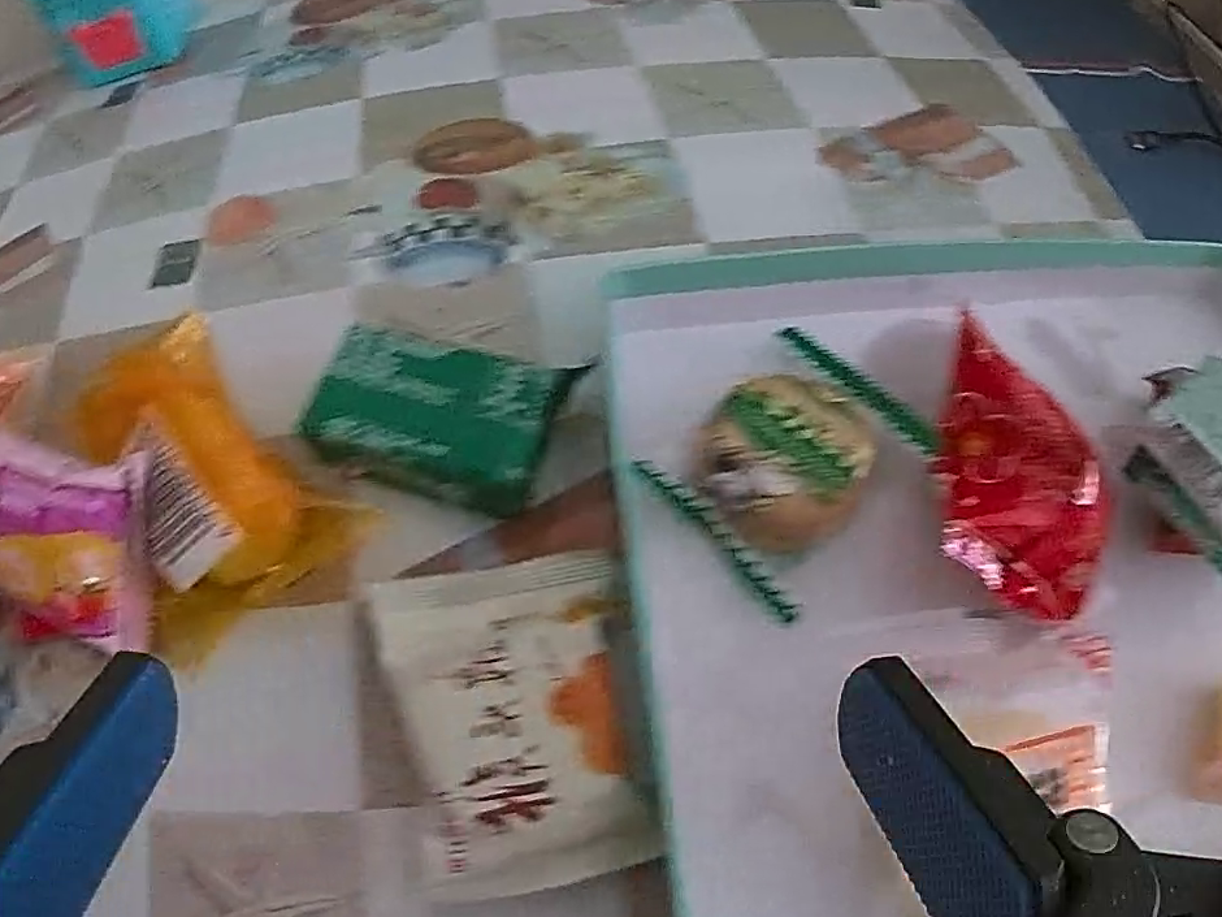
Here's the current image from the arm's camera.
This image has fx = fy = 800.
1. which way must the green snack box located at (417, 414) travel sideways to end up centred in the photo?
Right.
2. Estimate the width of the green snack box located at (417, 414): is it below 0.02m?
No.
